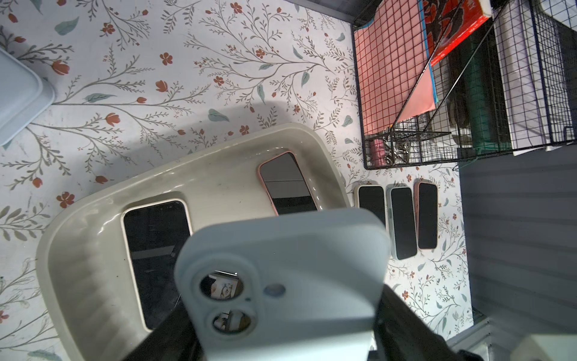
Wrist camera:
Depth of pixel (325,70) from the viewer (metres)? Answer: 0.404 metres.
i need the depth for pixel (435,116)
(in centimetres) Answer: 48.2 centimetres.
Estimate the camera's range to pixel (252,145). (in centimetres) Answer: 30.2 centimetres.
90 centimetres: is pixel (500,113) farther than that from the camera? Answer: No.
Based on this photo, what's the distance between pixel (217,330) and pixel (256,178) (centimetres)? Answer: 26.9 centimetres.
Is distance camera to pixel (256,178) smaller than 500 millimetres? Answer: Yes.
